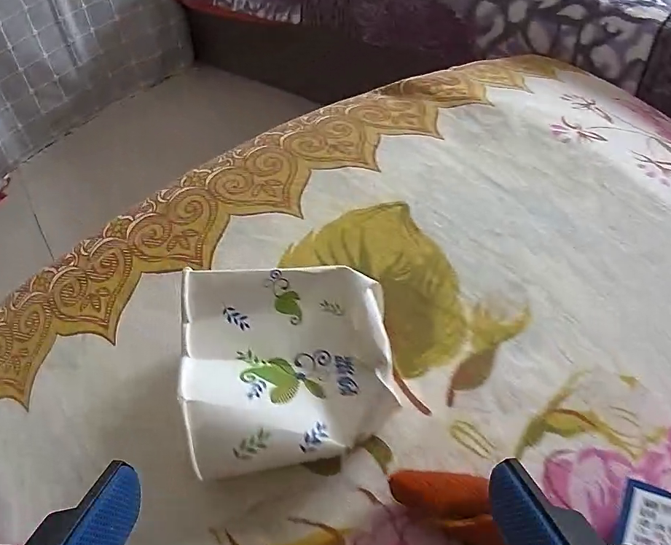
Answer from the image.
Input: What distance is the point at (x=554, y=377) from the camera at?
Output: About 17.6 centimetres.
Input: camera to the point at (x=358, y=304) distance pls
Output: About 16.5 centimetres.
Input: If I'm looking through this camera, how far away is the point at (x=429, y=213)?
Output: About 24.8 centimetres.
Input: How far does the point at (x=589, y=14) lie from the point of view of this shot?
Output: About 37.6 centimetres.
Input: Estimate the distance between the camera and the point at (x=87, y=421).
Output: About 17.9 centimetres.
